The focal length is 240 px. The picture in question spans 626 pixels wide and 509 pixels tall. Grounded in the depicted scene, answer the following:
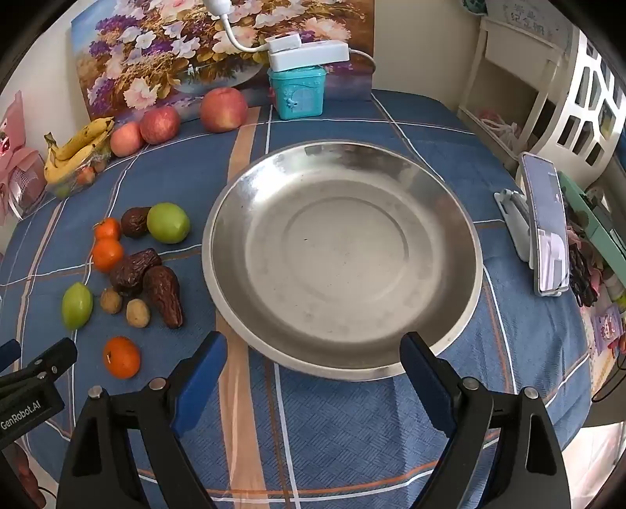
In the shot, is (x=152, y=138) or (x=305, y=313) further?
(x=152, y=138)

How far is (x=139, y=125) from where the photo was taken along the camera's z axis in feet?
0.955

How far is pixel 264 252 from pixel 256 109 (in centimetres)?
31.0

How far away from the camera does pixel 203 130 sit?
0.317 metres

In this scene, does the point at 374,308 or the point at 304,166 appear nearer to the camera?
the point at 374,308

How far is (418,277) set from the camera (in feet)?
0.626

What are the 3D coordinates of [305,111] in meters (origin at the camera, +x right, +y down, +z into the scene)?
(-0.009, -0.243, 0.313)

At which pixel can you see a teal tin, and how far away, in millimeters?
(298, 91), 279 millimeters

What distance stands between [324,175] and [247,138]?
0.443ft

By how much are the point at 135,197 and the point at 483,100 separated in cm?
72.7

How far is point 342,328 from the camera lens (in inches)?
6.77

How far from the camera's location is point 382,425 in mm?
135

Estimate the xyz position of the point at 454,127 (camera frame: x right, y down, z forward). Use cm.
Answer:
(26.5, -26.3, 33.3)

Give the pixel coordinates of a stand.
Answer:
[522, 233]

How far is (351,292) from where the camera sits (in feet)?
0.611

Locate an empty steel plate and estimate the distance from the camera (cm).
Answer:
[344, 255], 20.3 cm

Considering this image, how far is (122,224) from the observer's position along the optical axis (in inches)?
7.91

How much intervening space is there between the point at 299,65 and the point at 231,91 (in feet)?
0.353

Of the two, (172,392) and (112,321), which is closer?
(172,392)

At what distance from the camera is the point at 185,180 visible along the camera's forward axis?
252 millimetres
